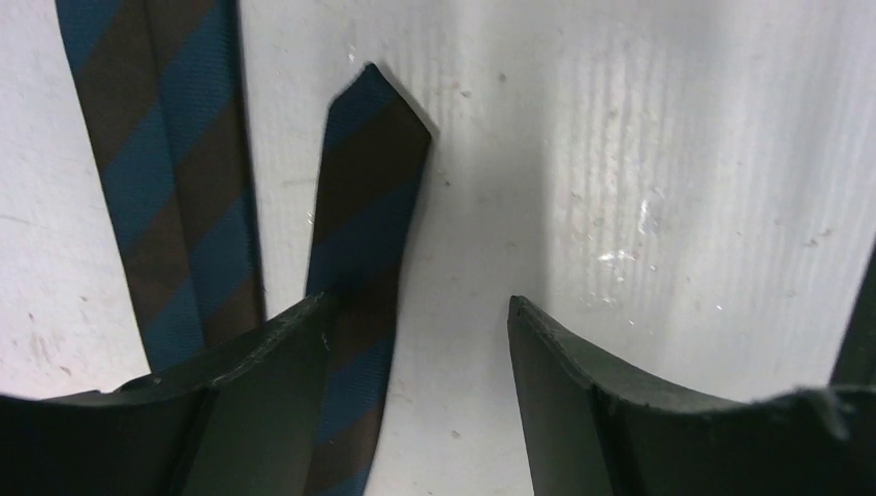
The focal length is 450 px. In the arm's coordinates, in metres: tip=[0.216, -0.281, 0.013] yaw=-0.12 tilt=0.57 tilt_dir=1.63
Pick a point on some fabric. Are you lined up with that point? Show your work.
Fabric: at (153, 52)
Where the gripper would land: (422, 298)
Gap right in the image ≈ -0.083 m
Gap up in the image ≈ 0.079 m
Image right, in the arm's axes = (cos(yaw), sin(yaw)) = (cos(-0.12), sin(-0.12)) = (0.993, -0.120)
Image up, in the arm's axes = (-sin(yaw), cos(yaw)) = (0.120, 0.993)
Move = gap right × image right + gap up × image up = -0.083 × (0.993, -0.120) + 0.079 × (0.120, 0.993) = (-0.073, 0.088) m
Target = tip + move = (0.216, -0.281) + (-0.073, 0.088) = (0.143, -0.193) m
Distance to move = √((-0.073)² + 0.088²) = 0.114 m
Lined up (within 0.02 m)? 0.114 ≥ 0.02, so no
